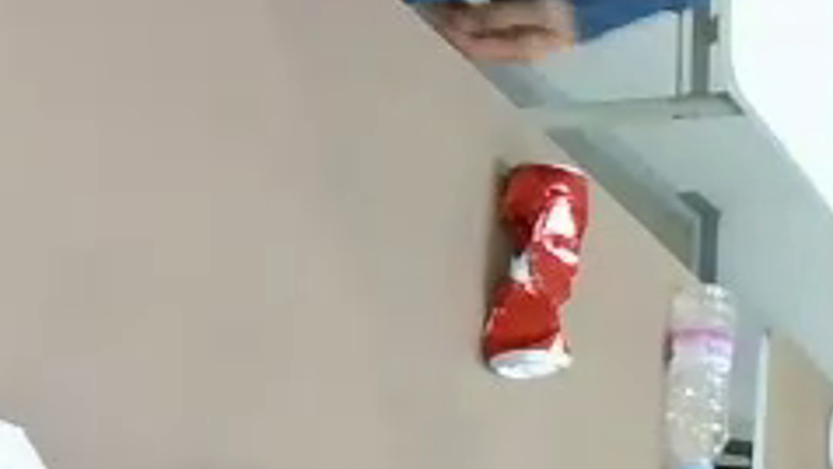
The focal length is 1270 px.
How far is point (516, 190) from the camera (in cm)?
78.8
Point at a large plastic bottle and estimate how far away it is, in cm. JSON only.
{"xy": [701, 348], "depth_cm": 104.1}
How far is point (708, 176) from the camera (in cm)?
404.2
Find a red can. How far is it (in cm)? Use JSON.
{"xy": [544, 197], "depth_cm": 77.9}
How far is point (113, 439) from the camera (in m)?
0.510
